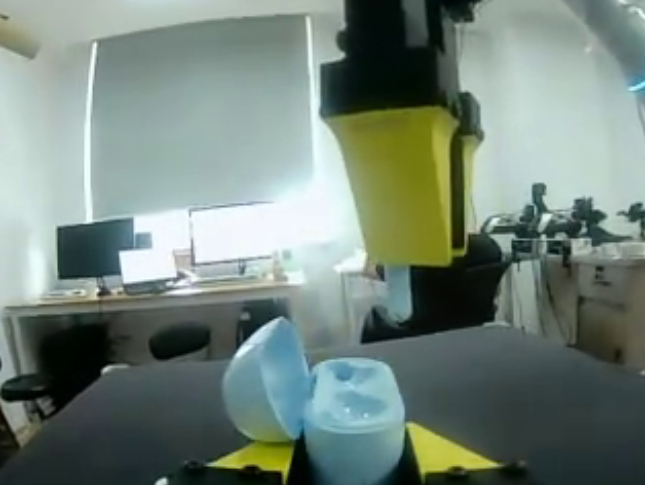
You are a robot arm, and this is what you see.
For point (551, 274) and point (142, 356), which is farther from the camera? point (142, 356)
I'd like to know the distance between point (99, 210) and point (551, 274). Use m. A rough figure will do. 2.7
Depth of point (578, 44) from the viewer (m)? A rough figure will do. 2.7
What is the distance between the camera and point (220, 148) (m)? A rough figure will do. 2.6
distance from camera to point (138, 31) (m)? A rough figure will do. 2.6
